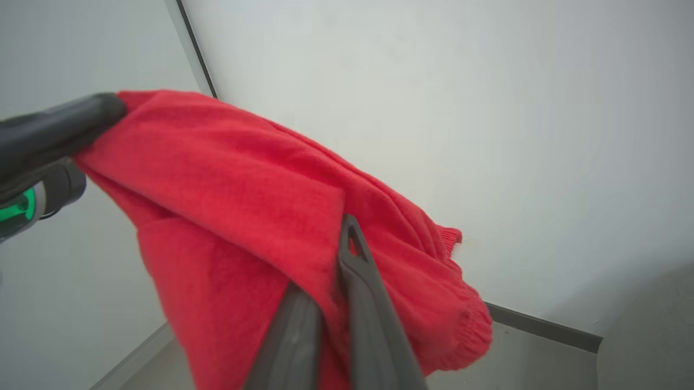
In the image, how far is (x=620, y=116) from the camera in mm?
306

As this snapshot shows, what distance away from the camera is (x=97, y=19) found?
0.46 metres

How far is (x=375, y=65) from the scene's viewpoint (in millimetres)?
459

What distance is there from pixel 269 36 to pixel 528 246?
672 millimetres

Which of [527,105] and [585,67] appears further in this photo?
[527,105]

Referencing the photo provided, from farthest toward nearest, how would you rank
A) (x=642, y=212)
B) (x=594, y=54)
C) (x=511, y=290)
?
(x=511, y=290) > (x=642, y=212) > (x=594, y=54)

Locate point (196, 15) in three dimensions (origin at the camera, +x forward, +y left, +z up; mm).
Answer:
(641, 383, 506)

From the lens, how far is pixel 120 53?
510 millimetres

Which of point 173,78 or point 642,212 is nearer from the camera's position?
point 642,212

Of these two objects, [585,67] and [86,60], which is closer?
[585,67]

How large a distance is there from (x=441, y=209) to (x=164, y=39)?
2.380 ft

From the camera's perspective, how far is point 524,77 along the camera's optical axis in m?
0.35

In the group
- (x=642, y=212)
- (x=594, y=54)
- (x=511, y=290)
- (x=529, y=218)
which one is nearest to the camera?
(x=594, y=54)

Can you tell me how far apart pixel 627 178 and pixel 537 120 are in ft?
0.45

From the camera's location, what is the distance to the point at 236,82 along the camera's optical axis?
70.1cm

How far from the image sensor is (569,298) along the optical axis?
1.551 ft

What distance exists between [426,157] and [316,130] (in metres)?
0.27

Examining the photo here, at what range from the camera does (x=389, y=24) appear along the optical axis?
1.347 feet

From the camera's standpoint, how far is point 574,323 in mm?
492

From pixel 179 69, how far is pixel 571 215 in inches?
34.33

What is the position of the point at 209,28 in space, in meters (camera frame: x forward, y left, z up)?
(0.653, 0.354, 0.477)

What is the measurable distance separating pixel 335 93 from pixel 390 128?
5.46 inches

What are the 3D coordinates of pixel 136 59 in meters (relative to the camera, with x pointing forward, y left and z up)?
(0.539, 0.450, 0.335)
